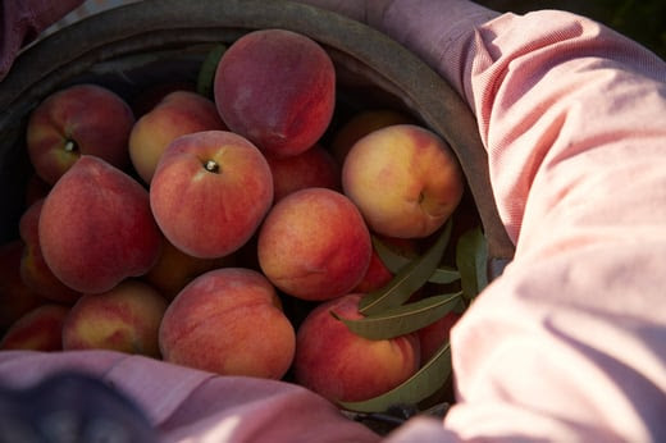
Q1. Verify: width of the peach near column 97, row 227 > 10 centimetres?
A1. no

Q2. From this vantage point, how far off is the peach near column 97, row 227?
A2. 23.3 inches, roughly.

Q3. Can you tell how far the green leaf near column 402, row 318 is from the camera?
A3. I'd say 23.8 inches.

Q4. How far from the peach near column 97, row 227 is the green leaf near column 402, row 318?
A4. roughly 7.0 inches

